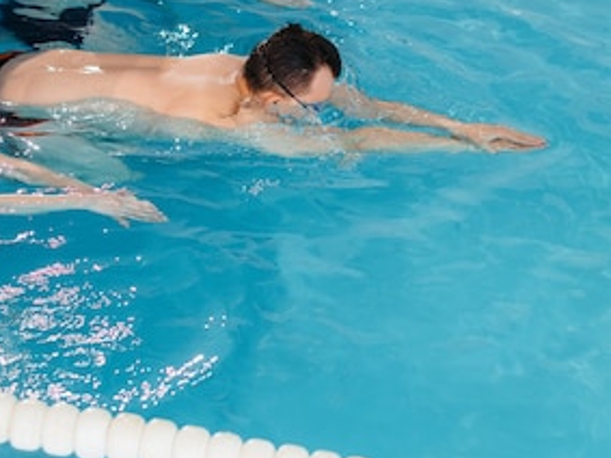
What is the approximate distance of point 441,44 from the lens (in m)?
5.90

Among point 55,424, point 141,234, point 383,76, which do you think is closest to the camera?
point 55,424

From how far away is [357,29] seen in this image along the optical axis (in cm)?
594

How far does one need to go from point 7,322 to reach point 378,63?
1950mm

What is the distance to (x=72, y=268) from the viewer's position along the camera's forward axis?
178 inches

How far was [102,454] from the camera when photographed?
3910 mm

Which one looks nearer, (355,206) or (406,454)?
(406,454)

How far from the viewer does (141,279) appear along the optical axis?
4.53m

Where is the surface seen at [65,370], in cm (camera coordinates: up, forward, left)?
(-36, 416, 62)

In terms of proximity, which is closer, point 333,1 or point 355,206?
point 355,206

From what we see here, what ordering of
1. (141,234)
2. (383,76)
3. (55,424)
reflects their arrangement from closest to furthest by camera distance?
(55,424)
(141,234)
(383,76)

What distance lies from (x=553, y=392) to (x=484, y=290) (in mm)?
467

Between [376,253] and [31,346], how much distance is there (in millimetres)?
1121

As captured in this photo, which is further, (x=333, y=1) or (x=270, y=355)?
(x=333, y=1)

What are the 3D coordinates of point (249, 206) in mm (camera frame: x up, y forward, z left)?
(69, 4921, 171)

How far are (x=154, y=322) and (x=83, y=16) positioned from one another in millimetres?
1740

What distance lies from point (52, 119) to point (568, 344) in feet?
5.57

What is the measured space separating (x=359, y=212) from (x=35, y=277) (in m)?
1.05

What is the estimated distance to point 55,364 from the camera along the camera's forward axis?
4.18 metres

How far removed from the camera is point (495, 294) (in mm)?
4698

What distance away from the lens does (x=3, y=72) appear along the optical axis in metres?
4.98

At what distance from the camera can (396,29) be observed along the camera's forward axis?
5987 millimetres

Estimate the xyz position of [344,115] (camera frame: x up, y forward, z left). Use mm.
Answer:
(372, 5273, -127)
